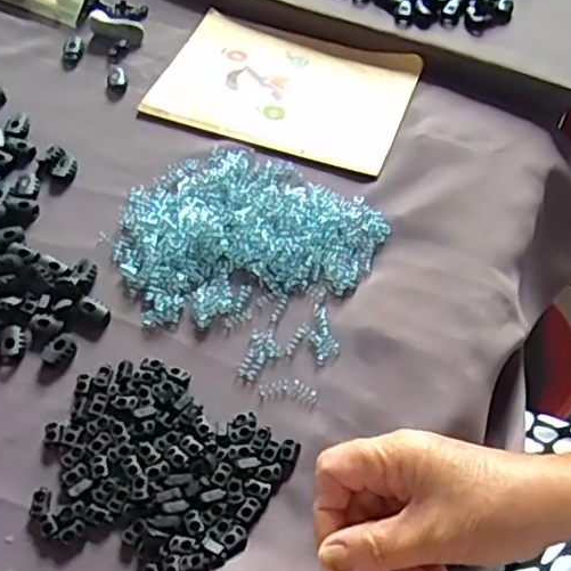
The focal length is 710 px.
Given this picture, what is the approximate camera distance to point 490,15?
24.70 inches

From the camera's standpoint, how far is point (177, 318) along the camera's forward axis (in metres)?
0.48

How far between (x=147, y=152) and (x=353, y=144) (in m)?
0.17

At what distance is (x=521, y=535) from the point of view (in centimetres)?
33.3

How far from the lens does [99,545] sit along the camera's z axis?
0.41 metres

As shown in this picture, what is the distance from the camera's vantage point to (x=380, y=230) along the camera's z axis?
0.52 metres

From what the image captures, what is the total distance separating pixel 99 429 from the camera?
436 millimetres

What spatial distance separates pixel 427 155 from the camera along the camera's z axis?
1.807ft

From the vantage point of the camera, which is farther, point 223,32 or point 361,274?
point 223,32

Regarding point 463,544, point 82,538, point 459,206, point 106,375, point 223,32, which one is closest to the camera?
point 463,544

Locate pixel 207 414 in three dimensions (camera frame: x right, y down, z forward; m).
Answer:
(-0.046, 0.078, 0.442)

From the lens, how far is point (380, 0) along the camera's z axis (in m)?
0.65

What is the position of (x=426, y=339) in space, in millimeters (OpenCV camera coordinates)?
(94, 35, 466)

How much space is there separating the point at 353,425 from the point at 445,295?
0.12 meters

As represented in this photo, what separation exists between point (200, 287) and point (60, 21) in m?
0.34

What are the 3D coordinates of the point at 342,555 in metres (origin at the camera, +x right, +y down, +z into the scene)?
(0.028, 0.130, 0.350)

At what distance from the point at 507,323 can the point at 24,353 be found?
0.32 m

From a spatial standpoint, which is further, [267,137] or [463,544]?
[267,137]

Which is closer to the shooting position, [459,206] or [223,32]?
[459,206]

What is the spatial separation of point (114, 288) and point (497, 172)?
1.001 ft

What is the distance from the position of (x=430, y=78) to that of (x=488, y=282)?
0.22 meters

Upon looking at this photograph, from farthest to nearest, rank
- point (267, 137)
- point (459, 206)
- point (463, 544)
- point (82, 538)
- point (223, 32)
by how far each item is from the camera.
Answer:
point (223, 32)
point (267, 137)
point (459, 206)
point (82, 538)
point (463, 544)

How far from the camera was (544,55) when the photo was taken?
0.62 metres
